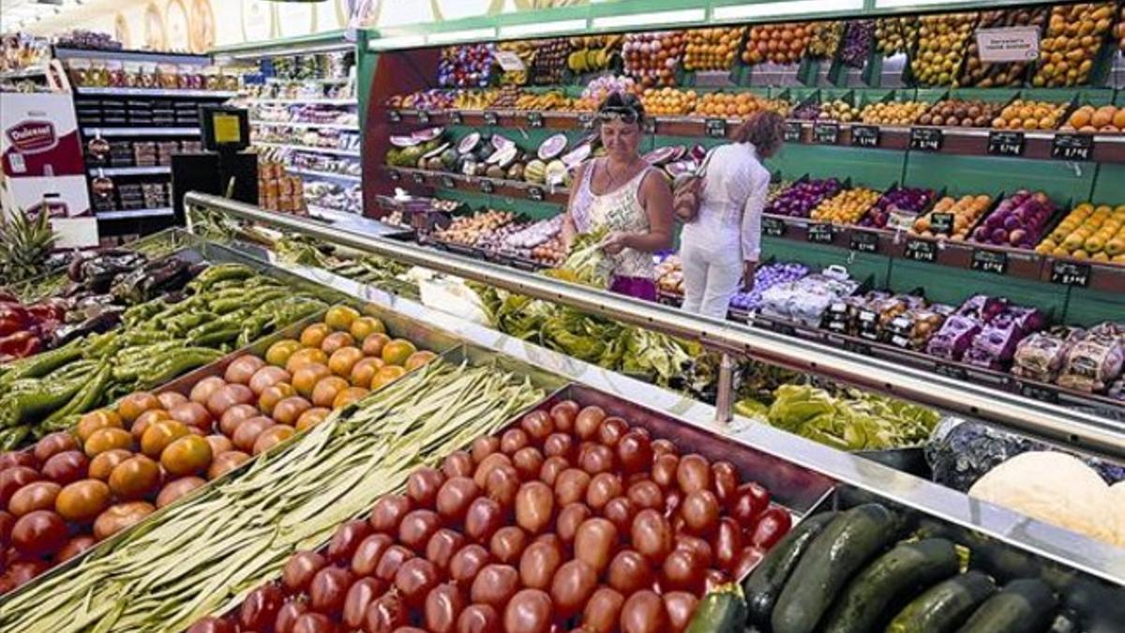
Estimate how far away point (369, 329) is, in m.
2.434
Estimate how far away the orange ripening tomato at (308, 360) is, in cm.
230.1
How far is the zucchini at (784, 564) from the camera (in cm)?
119.2
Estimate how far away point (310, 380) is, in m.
2.201
